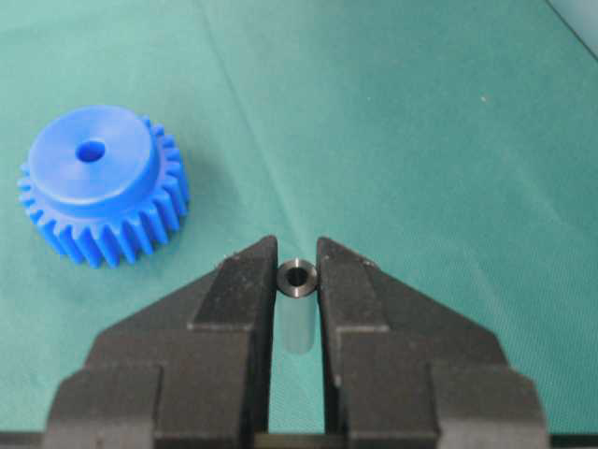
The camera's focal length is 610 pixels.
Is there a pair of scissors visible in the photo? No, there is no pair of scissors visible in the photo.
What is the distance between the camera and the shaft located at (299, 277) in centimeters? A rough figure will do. Around 16 cm.
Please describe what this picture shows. The picture shows dark gripper fingers around a small cylindrical piece with a hole in its end, above a green surface on which a blue plastic gear rests.
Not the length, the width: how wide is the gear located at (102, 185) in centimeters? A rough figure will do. Around 8 cm.
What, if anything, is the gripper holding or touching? The gripper appears to be holding a small, light-coloured cylindrical piece between its fingers.
